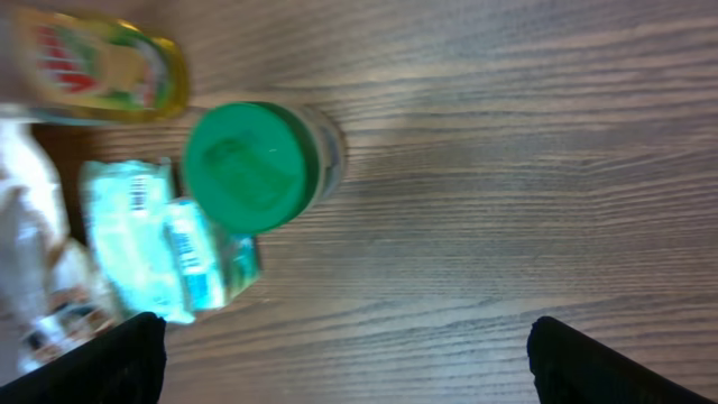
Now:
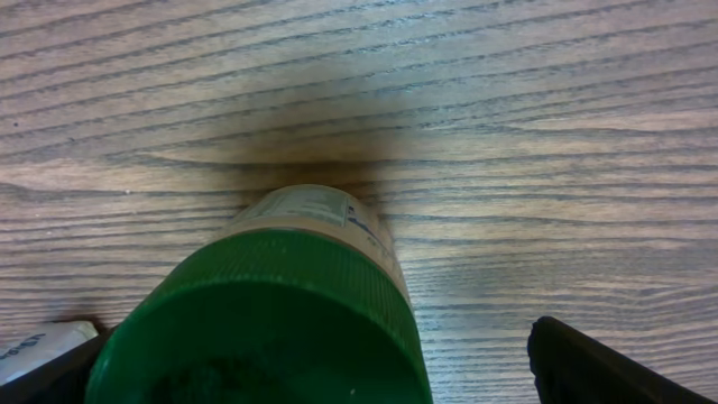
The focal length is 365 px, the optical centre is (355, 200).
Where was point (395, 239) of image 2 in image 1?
[410, 130]
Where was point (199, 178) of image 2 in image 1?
[296, 98]
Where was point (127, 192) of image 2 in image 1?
hidden
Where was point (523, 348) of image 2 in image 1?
[499, 204]
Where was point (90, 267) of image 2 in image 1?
hidden
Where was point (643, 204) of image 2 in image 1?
[577, 99]
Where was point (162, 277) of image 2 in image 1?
hidden
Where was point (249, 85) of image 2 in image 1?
[324, 41]
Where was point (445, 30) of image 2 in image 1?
out of view
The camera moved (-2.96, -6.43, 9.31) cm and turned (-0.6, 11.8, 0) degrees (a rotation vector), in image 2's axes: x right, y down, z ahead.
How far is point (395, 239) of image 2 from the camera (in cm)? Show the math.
Match in image 1: (410, 130)
Lens distortion: small
Without the rotation = (410, 130) rotated by (0.6, -11.8, 0) degrees = (334, 127)
Parallax in y = 127 − 239 = -112 px
Pixels from centre = 127 − 200 = -73 px
Depth = (focal length × move down − pixels from centre × move ahead) / parallax = (365 × (-6.43) − (-73) × 9.31) / (-112) = (-2346.95 − (-679.63)) / (-112) = -1667.32 / (-112) = 14.9 cm
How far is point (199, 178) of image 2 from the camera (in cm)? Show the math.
Match in image 1: (296, 98)
Lens distortion: small
Without the rotation = (296, 98) rotated by (0.6, -11.8, 0) degrees = (215, 88)
Parallax in y = 88 − 178 = -90 px
Pixels from centre = 88 − 200 = -112 px
Depth = (focal length × move down − pixels from centre × move ahead) / parallax = (365 × (-6.43) − (-112) × 9.31) / (-90) = (-2346.95 − (-1042.72)) / (-90) = -1304.23 / (-90) = 14.5 cm
